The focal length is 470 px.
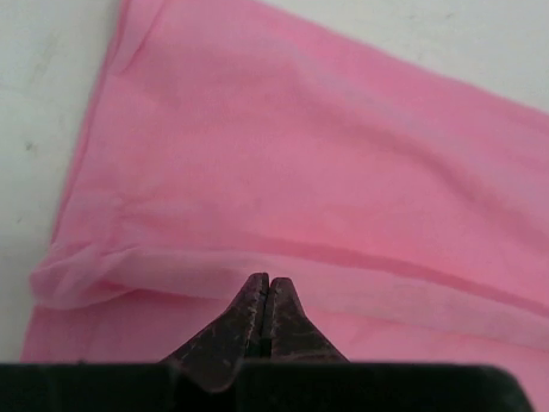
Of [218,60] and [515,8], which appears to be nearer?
[218,60]

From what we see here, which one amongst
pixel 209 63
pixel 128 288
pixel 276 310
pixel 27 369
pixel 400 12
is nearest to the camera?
pixel 27 369

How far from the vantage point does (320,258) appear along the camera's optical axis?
0.669 ft

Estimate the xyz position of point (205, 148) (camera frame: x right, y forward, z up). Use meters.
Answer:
(-0.029, 0.199, 0.024)

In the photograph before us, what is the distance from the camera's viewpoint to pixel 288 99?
20.9 centimetres

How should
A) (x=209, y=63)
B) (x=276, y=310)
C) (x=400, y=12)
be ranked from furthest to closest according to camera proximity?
(x=400, y=12), (x=209, y=63), (x=276, y=310)

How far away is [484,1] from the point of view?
235 mm

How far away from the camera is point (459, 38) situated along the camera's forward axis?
23.0 cm

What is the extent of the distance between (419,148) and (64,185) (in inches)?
6.12

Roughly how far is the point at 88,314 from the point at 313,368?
6.68 inches

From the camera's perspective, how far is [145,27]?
0.199 meters

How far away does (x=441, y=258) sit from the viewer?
0.216 metres

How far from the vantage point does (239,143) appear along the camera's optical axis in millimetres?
202

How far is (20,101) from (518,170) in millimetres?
225

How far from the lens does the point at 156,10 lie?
0.201 meters

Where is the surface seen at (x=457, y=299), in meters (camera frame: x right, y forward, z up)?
(0.086, 0.214, -0.044)

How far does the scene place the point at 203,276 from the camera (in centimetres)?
18.7

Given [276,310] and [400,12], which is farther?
[400,12]

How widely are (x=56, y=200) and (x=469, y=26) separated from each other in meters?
0.207

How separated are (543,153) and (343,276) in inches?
4.87

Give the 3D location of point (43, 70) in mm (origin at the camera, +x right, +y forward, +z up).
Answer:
(-91, 190, 53)

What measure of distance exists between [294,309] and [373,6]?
16.6 centimetres

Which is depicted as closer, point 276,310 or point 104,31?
point 276,310
